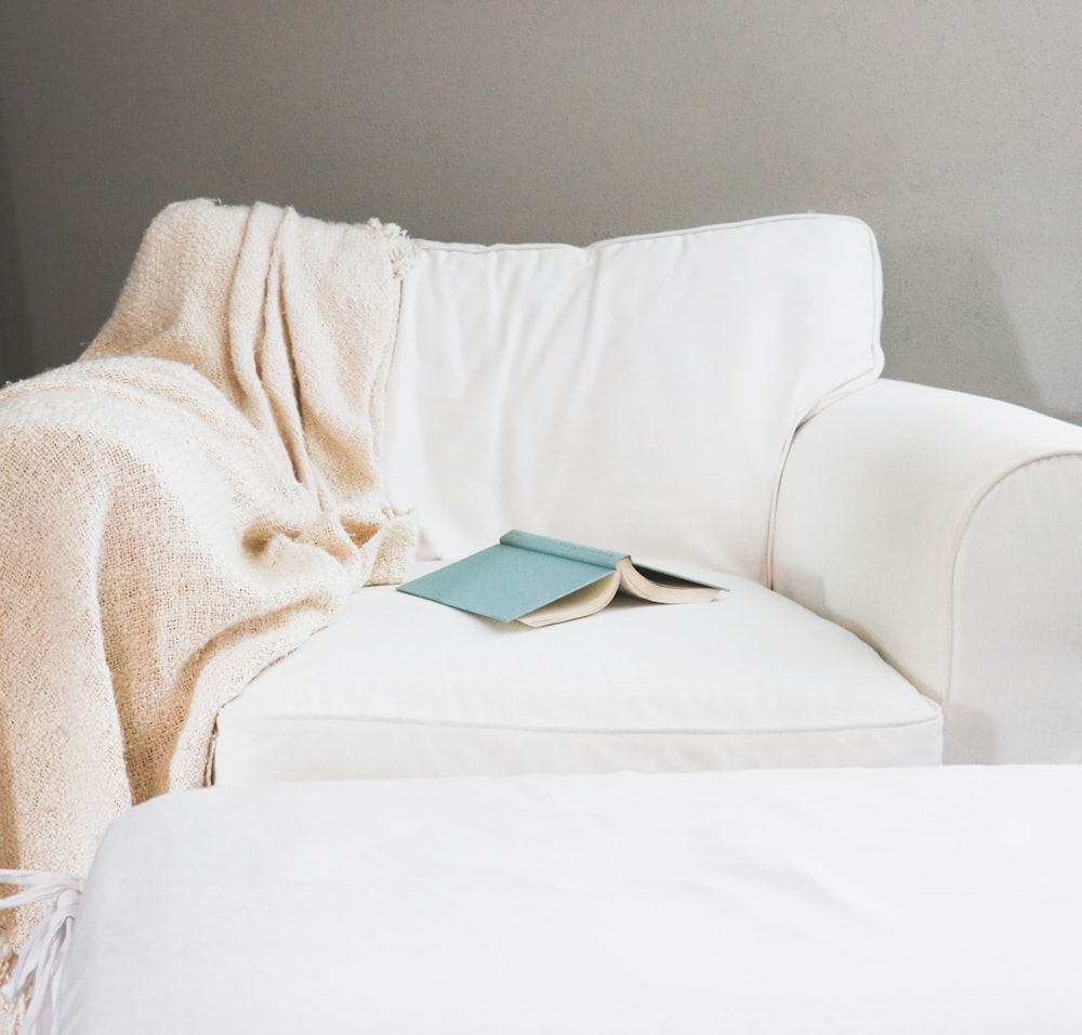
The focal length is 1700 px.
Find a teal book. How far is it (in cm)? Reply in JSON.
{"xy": [551, 581], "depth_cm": 162.5}
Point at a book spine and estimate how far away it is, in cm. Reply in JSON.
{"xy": [563, 549], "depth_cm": 170.8}
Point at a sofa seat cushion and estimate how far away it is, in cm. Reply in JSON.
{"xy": [571, 692], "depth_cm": 148.1}
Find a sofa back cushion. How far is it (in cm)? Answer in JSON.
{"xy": [627, 384], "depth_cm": 190.8}
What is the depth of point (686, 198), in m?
2.28
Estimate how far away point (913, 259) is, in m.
2.27
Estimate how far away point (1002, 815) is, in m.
1.16
